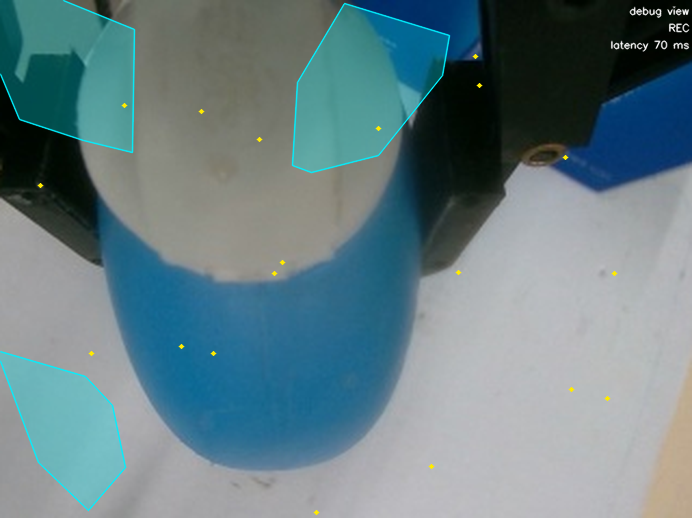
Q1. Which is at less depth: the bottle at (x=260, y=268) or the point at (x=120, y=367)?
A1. The bottle at (x=260, y=268)

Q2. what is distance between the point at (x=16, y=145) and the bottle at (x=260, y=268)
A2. Around 4.5 centimetres

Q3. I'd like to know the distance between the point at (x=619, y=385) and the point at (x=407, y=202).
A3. Around 35.4 centimetres

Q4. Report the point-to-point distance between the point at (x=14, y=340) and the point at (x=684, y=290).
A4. Around 48.6 centimetres

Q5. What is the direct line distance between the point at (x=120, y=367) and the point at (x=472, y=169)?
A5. Around 29.1 centimetres

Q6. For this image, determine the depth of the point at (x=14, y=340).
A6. Around 28.8 centimetres

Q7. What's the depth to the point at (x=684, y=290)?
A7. Around 37.9 centimetres

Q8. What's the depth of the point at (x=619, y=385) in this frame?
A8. Around 35.9 centimetres

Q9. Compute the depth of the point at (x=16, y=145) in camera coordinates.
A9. Around 7.0 centimetres

